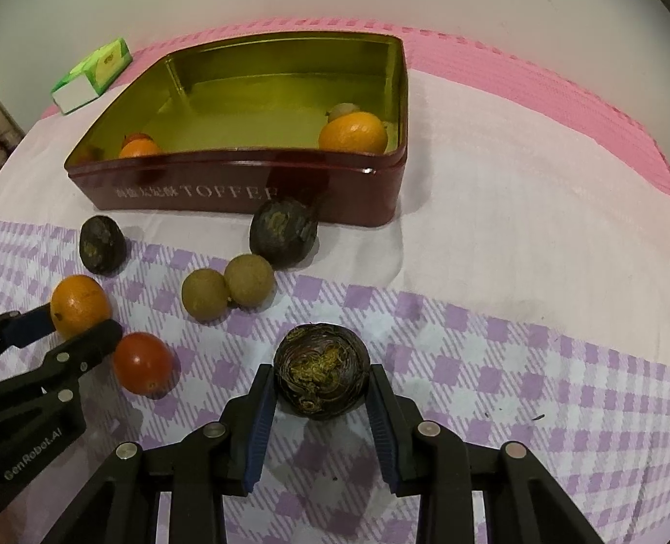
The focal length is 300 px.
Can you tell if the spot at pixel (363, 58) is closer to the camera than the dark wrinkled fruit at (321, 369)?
no
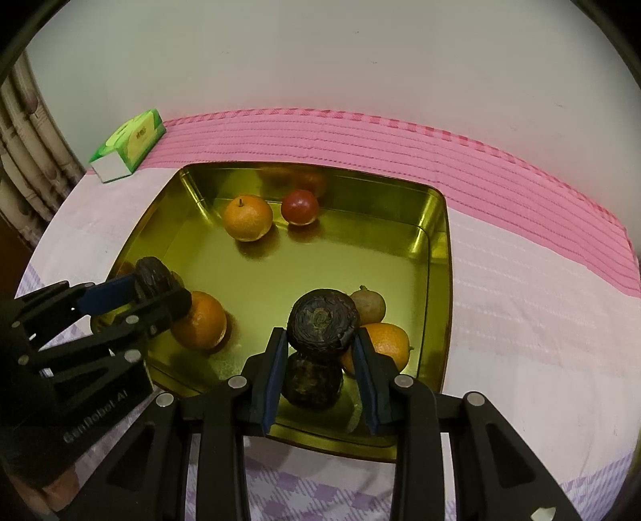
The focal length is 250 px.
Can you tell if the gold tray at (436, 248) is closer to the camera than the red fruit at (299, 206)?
yes
